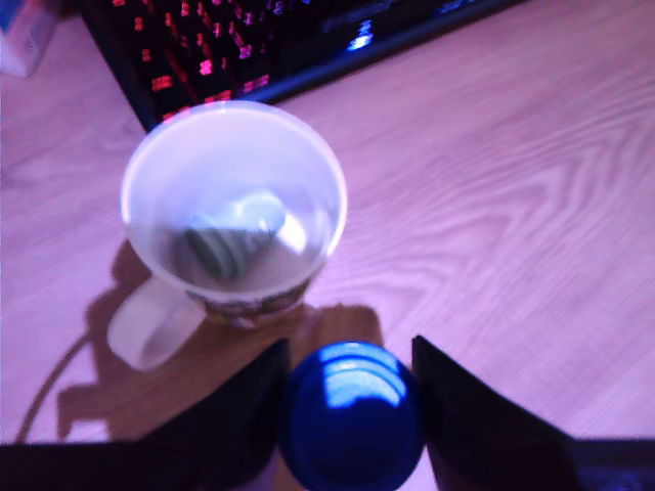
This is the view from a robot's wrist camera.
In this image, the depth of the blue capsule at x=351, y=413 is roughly 10 centimeters.
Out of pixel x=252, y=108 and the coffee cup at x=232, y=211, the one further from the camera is the coffee cup at x=232, y=211.
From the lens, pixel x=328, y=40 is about 26 centimeters away.
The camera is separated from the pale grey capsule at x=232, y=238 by 21 centimeters.
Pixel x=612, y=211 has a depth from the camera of 28 centimeters.
